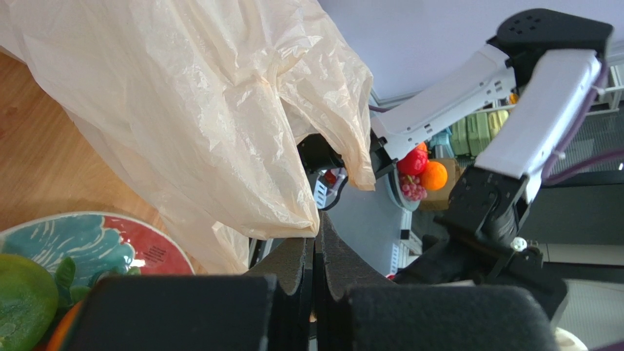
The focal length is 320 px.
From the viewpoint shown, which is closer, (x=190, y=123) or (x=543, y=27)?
(x=190, y=123)

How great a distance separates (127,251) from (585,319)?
435.5 centimetres

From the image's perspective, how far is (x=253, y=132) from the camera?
0.376ft

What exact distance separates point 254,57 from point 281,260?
0.081m

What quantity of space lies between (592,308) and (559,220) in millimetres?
1181

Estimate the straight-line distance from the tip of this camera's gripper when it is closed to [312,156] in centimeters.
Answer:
36.7

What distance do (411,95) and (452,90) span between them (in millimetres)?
407

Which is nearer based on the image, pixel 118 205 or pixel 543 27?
pixel 118 205

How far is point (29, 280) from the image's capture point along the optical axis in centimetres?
19.6

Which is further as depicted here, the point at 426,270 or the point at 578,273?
the point at 578,273

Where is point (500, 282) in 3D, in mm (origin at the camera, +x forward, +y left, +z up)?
(280, -164, -92)

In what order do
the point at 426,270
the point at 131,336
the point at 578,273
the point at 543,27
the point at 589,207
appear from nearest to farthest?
the point at 131,336 → the point at 426,270 → the point at 543,27 → the point at 578,273 → the point at 589,207

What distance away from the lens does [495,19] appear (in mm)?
590

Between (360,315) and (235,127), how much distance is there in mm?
94

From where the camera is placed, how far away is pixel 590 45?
1.114ft

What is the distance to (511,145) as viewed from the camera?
1.078 ft

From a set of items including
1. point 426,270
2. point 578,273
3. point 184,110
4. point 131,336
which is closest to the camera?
point 131,336

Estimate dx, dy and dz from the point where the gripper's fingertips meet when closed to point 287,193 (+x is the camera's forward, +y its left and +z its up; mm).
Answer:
(-38, 9, 14)

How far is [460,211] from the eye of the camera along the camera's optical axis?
308 millimetres

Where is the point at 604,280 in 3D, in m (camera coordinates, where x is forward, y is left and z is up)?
(3.139, -2.882, -1.022)

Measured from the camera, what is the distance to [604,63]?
34.6 centimetres

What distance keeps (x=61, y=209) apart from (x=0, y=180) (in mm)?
44

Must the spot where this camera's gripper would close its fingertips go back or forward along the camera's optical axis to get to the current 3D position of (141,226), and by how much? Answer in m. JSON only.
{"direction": "forward", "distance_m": 0.144}

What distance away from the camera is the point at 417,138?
447 mm

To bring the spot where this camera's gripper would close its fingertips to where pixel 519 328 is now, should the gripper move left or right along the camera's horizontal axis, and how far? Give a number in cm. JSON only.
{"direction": "right", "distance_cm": 2.1}

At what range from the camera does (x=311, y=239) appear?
0.110 m

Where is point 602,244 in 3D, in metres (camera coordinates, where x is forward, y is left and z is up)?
(3.539, -3.231, -0.751)
